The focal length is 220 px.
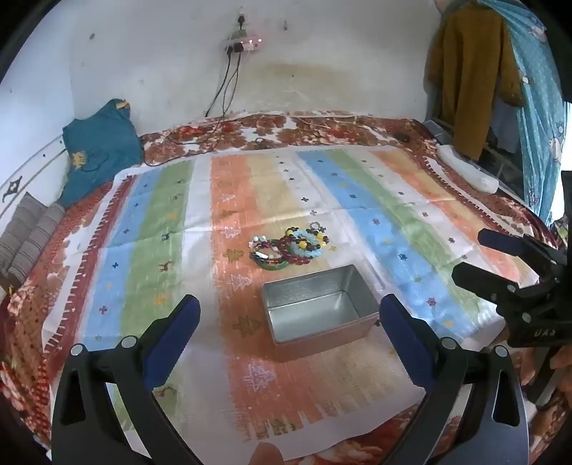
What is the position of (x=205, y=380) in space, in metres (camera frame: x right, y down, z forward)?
(-0.111, 0.190, 0.228)

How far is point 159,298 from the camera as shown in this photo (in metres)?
0.318

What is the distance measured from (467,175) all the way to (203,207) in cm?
111.6

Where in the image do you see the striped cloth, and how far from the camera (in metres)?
[150, 229], 0.443 metres

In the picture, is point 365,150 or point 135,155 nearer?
point 135,155

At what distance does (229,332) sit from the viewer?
0.288 meters

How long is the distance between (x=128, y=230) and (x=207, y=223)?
21.7cm

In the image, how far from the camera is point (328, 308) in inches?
13.02

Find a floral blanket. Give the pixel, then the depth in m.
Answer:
(322, 129), 0.948 m

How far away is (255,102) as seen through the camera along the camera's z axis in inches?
37.07

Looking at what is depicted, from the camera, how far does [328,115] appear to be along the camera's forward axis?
1024mm

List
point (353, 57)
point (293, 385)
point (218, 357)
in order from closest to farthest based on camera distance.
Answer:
point (293, 385) < point (218, 357) < point (353, 57)

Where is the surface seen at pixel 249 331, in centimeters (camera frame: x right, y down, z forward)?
(-5.9, 13.8, 29.5)

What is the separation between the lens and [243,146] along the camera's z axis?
2.686 ft

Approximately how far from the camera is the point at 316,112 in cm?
102.7

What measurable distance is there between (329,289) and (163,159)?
79.1 centimetres

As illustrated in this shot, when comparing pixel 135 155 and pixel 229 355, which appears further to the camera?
pixel 135 155

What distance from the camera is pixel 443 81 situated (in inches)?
29.76

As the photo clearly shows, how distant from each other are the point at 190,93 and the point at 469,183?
1.400 m

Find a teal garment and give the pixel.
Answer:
[100, 143]
